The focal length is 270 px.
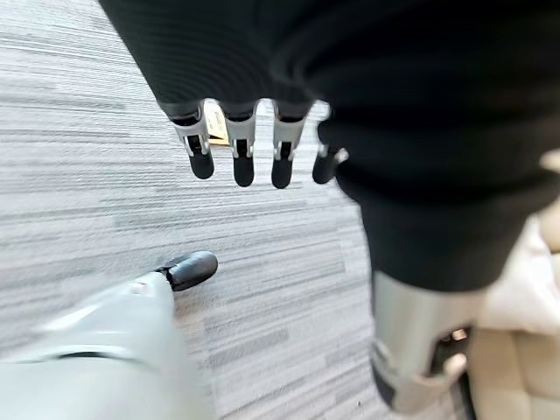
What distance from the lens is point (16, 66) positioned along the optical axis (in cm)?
52.3

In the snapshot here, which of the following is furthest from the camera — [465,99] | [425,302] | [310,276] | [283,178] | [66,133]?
[310,276]

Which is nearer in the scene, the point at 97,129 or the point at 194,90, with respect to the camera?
the point at 194,90

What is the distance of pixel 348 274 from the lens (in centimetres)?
85.8

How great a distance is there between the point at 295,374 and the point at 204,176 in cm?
67.8

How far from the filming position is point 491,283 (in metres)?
0.070

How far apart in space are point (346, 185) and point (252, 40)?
41mm

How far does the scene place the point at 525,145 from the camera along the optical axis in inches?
2.03

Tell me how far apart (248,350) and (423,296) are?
66.2 cm

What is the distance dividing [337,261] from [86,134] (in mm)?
697

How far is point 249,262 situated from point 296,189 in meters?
0.260

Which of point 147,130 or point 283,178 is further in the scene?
point 147,130

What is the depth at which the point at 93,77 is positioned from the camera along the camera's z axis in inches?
23.01

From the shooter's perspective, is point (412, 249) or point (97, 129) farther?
point (97, 129)

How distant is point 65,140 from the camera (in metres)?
0.543

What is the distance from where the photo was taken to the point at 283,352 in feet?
2.298

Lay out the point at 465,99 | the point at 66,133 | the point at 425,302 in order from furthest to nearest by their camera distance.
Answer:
the point at 66,133
the point at 425,302
the point at 465,99

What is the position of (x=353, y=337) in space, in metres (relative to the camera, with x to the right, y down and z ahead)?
(0.204, 0.333, 0.824)

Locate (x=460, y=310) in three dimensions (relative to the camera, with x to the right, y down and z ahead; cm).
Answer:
(4.5, 2.2, 7.2)

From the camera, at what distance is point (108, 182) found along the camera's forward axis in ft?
1.859

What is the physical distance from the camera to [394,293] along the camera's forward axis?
74mm

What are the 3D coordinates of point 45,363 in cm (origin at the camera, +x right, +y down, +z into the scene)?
(-14.9, 8.5, 17.0)

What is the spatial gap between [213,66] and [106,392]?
0.185 m
